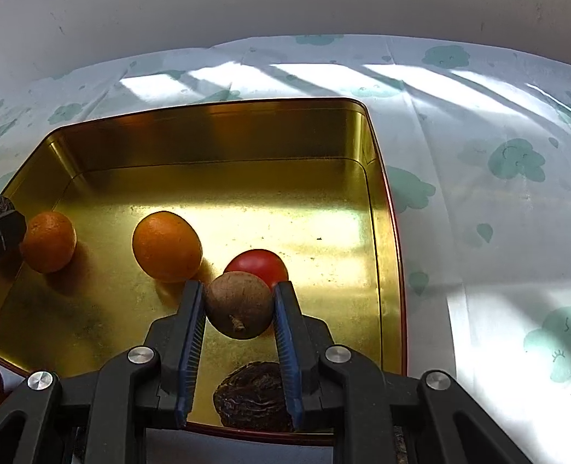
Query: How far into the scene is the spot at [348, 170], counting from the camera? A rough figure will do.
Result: About 218 mm
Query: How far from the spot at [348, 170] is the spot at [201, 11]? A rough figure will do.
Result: About 440 mm
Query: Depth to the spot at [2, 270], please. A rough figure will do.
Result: About 167 mm
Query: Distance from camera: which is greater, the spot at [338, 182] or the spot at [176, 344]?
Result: The spot at [338, 182]
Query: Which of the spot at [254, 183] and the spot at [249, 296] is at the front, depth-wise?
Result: The spot at [249, 296]
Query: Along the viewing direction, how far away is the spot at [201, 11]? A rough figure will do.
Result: About 459 mm
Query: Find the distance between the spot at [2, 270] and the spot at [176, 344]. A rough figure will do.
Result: About 182 mm
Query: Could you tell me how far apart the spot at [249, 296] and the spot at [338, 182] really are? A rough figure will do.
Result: About 124 mm
